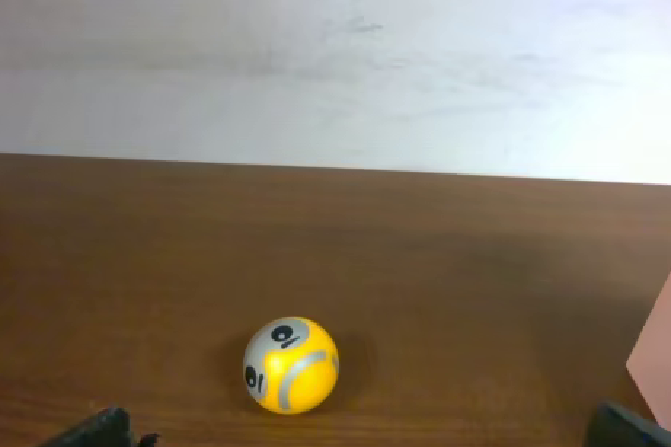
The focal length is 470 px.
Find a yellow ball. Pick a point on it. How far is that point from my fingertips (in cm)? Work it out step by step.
Where the fingertips would meet: pixel (361, 430), depth ≈ 9.5 cm
Yellow ball: pixel (291, 354), depth ≈ 26.9 cm
Forward = object depth - fingertip depth = 26.9 - 9.5 = 17.4 cm
Right of the fingertips ≈ -4.1 cm
Down from the fingertips ≈ 1.8 cm
Distance = sqrt(forward^2 + right^2 + down^2) = sqrt(17.4^2 + (-4.1)^2 + 1.8^2) = 18.0 cm
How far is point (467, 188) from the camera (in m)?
0.585
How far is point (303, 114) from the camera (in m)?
0.590
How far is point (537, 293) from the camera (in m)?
0.411
